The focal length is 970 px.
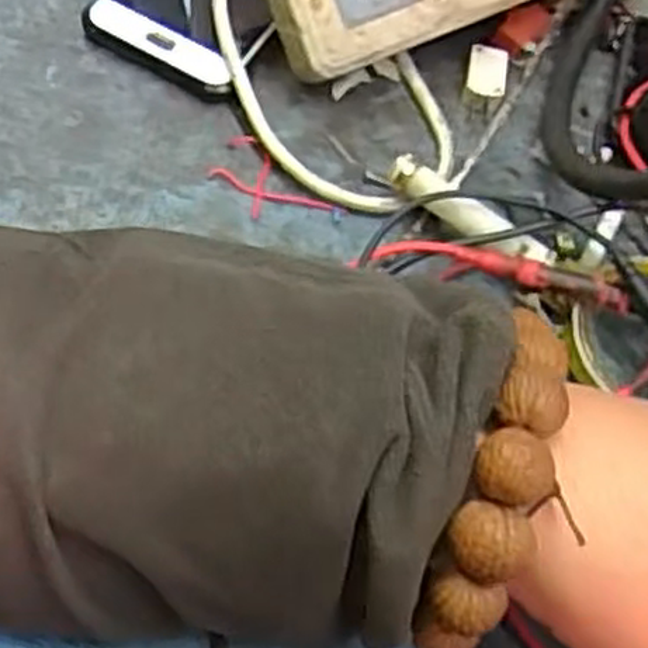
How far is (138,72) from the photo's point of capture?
1.364 ft

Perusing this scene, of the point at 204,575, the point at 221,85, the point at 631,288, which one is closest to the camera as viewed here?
the point at 204,575

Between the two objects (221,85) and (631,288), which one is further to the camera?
(221,85)

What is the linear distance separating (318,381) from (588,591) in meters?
0.082

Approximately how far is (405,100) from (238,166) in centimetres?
8.8

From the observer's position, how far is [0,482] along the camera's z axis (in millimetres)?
230

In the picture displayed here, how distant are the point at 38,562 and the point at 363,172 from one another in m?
0.223

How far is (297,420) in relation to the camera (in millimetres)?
225

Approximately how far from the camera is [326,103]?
42.5 centimetres

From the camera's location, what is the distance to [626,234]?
16.37 inches

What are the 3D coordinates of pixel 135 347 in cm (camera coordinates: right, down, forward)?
(-4.7, 0.6, 23.6)

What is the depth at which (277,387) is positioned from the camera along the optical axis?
22.8cm

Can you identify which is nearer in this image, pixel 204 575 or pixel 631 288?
pixel 204 575

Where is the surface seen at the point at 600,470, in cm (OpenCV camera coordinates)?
(6.6, 3.5, 24.6)

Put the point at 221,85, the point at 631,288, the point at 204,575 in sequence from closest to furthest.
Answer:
the point at 204,575, the point at 631,288, the point at 221,85

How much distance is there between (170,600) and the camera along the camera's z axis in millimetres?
247

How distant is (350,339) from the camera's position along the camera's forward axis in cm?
23.6

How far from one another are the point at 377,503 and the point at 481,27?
28.4cm

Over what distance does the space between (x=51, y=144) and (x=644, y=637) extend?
27.9cm

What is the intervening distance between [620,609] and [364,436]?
7.6 cm

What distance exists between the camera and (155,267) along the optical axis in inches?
9.99

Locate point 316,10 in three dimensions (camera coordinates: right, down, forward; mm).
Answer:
(-4, -128, 397)
